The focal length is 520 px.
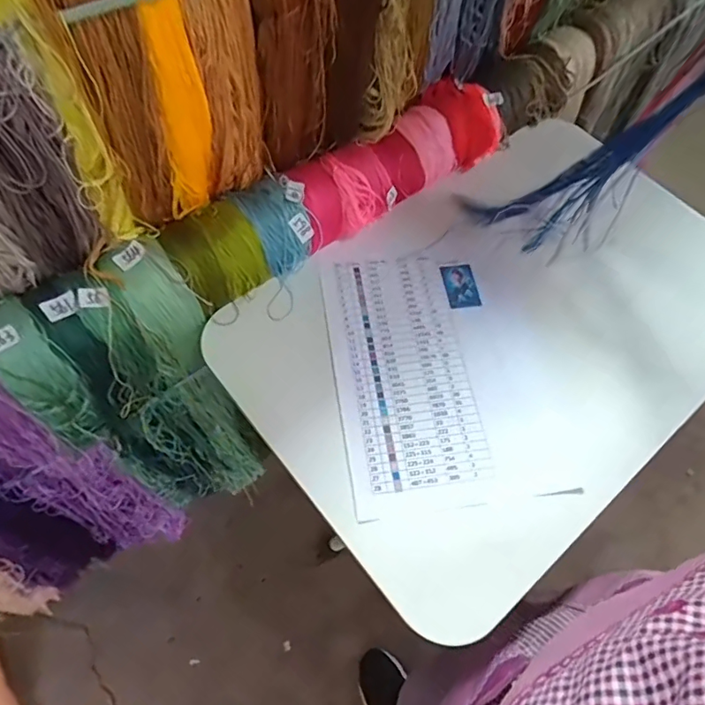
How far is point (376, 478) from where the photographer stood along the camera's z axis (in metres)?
0.466

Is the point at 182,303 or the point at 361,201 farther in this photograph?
the point at 361,201

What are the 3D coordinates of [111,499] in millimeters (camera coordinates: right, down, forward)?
(-311, 190, 668)

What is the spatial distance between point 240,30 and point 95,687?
1.257 metres

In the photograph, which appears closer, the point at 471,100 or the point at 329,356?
the point at 329,356

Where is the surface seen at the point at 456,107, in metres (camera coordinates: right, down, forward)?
(0.120, -0.284, 0.599)

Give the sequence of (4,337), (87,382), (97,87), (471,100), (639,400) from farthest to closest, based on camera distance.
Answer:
(471,100) > (639,400) > (87,382) > (4,337) > (97,87)

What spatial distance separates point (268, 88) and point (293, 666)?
3.708 feet

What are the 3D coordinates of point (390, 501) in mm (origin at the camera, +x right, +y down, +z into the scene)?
(34, 132, 458)

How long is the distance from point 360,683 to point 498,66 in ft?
3.790

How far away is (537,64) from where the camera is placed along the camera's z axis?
643 mm

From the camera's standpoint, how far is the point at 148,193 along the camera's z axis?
0.475 metres

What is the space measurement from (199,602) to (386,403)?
94.6 cm

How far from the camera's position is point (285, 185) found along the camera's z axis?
53.2cm

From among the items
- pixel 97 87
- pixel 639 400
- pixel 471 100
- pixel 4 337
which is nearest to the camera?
pixel 97 87

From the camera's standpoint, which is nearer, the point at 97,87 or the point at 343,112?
the point at 97,87

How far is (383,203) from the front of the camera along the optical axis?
1.879ft

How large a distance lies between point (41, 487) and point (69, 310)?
233mm

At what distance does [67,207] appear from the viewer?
413 mm

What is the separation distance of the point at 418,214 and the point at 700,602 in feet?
1.530

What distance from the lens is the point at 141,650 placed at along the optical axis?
1.138 metres

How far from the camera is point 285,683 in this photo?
1.110m

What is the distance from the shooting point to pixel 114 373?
1.586ft
